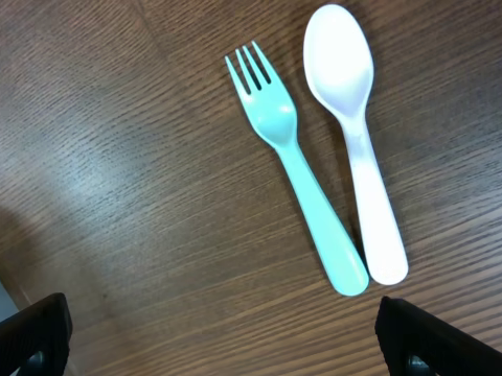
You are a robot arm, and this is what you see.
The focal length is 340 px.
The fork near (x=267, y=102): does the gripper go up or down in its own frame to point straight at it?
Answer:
Move up.
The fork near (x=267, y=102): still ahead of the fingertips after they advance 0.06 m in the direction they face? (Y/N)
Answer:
Y
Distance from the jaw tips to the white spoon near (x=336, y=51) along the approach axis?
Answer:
Close to 0.110 m.
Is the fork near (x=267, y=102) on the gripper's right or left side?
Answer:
Right, judging by the image.
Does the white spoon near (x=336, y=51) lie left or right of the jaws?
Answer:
Right for the white spoon near (x=336, y=51).
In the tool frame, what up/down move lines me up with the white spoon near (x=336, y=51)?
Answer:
It's 0.062 m up in the gripper's frame.
